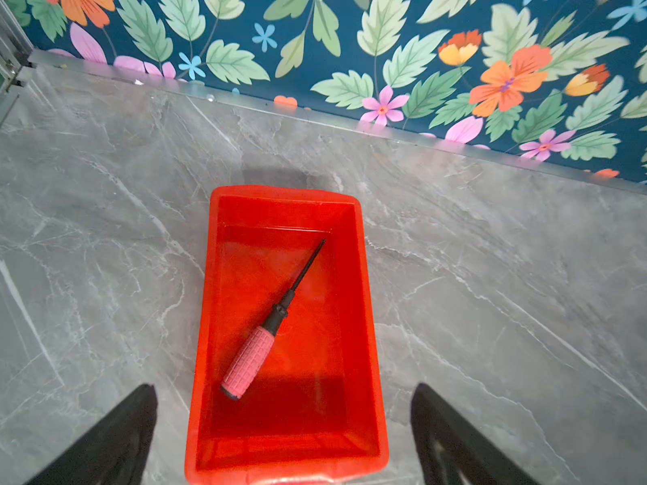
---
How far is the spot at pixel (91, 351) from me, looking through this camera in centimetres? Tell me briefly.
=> The scene depth at the spot at pixel (91, 351) is 21.0cm.
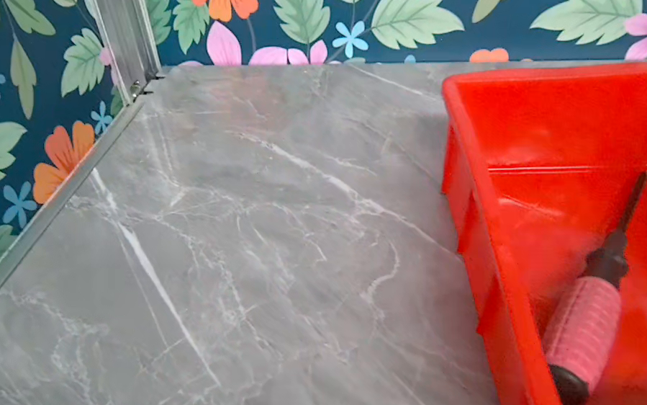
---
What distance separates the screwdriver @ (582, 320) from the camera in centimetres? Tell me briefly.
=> The camera is separated from the screwdriver @ (582, 320) by 20.5cm.
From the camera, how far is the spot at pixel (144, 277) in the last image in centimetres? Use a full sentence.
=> Along the camera's viewing axis, the spot at pixel (144, 277) in the last image is 26.8cm out.
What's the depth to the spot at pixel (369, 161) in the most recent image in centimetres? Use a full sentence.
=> Measured from the camera, the spot at pixel (369, 161) in the most recent image is 34.0cm away.
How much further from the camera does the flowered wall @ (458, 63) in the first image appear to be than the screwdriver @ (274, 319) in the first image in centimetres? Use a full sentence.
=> The depth of the flowered wall @ (458, 63) in the first image minus the depth of the screwdriver @ (274, 319) in the first image comes out to 10.8cm.
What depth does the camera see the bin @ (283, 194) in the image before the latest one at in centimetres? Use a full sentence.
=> In camera coordinates, the bin @ (283, 194) in the image before the latest one has a depth of 23.9cm.
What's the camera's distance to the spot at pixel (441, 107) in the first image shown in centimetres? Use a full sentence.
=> The estimated depth of the spot at pixel (441, 107) in the first image shown from the camera is 38.9cm.
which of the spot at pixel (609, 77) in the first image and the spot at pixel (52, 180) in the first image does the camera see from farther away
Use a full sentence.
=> Between the spot at pixel (609, 77) in the first image and the spot at pixel (52, 180) in the first image, the object deeper in the scene is the spot at pixel (609, 77) in the first image.
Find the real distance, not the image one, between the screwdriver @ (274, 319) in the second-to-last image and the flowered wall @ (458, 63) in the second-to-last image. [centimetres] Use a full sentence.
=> A straight line from the screwdriver @ (274, 319) in the second-to-last image to the flowered wall @ (458, 63) in the second-to-last image would be 35.3cm long.
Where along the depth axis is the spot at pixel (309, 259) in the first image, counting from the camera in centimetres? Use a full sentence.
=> Seen from the camera, the spot at pixel (309, 259) in the first image lies at a depth of 28.4cm.
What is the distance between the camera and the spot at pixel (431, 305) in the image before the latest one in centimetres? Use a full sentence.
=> The camera is separated from the spot at pixel (431, 305) in the image before the latest one by 30.9cm.
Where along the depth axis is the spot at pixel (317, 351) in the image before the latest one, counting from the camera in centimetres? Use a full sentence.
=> The picture puts the spot at pixel (317, 351) in the image before the latest one at a depth of 25.6cm.
